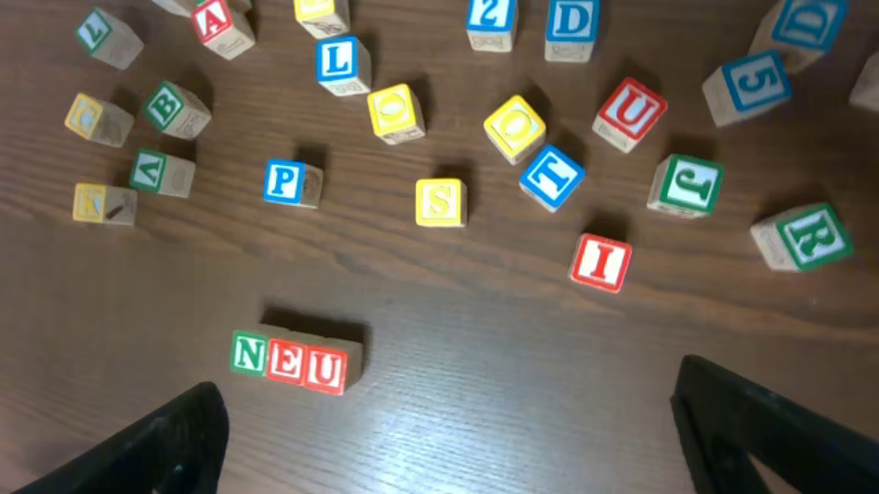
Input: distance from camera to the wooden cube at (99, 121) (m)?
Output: Approximately 0.356 metres.
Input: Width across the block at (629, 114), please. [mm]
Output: Approximately 30 millimetres.
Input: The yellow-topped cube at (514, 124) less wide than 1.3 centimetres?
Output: No.
